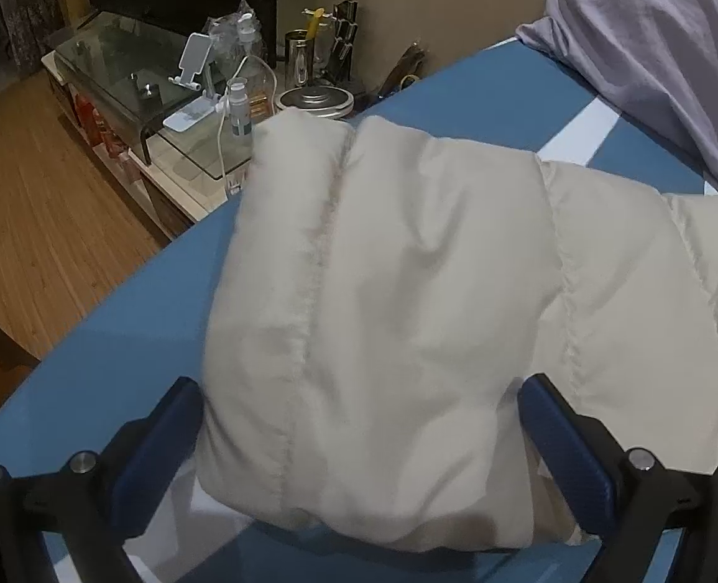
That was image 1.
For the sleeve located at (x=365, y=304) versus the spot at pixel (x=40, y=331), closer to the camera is the sleeve located at (x=365, y=304).
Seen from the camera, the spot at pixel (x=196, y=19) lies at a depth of sixty-two centimetres.
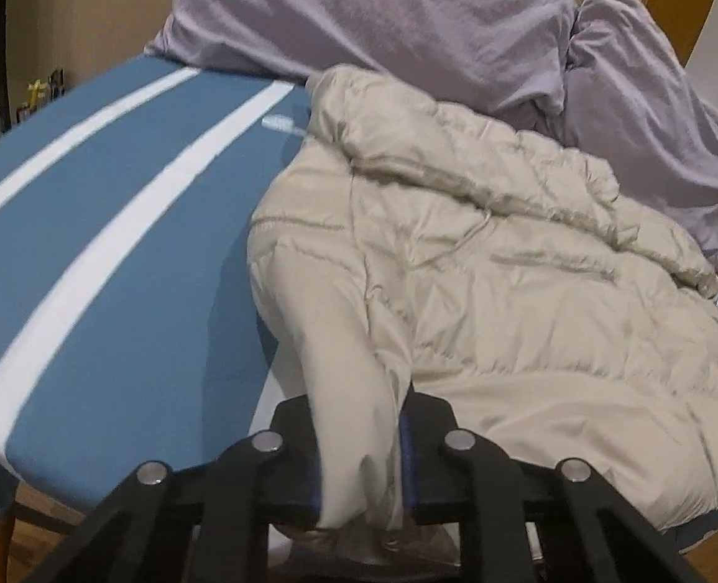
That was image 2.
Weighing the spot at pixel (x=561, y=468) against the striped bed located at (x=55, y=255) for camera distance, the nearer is the spot at pixel (x=561, y=468).
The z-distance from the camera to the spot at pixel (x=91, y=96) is thirty-one centimetres.
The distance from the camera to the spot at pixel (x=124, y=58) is fifty-nine centimetres.
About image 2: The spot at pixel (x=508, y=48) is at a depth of forty-four centimetres.
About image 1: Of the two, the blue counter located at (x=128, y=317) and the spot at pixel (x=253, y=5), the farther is the spot at pixel (x=253, y=5).
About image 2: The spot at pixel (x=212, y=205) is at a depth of twenty-four centimetres.
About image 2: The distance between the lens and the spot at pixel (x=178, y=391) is fifteen centimetres.
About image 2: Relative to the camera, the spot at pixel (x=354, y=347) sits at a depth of ten centimetres.
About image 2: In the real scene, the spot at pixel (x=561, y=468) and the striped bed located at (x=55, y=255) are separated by twenty-six centimetres, point to point.
